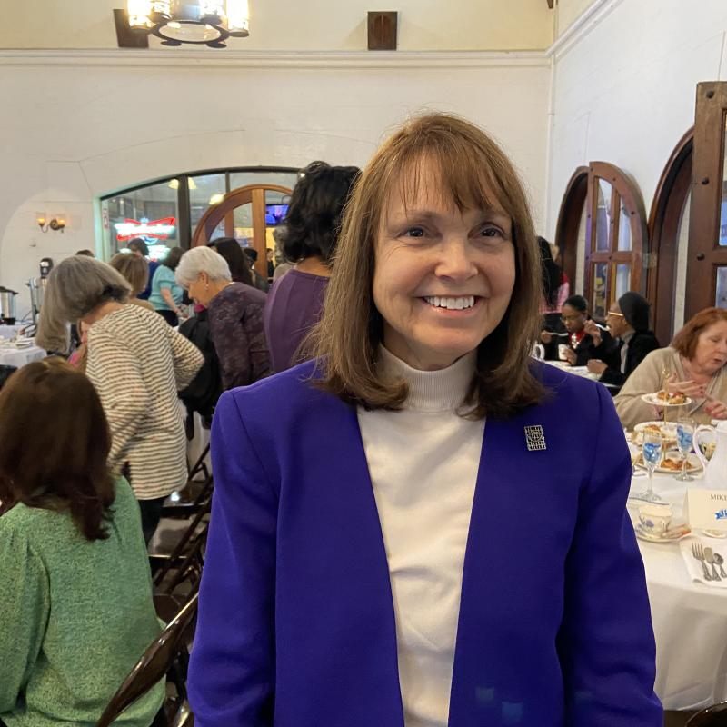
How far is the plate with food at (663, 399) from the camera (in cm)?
267.2
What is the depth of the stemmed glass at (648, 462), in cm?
208.0
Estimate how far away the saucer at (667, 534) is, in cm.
179.8
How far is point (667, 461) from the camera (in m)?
2.381
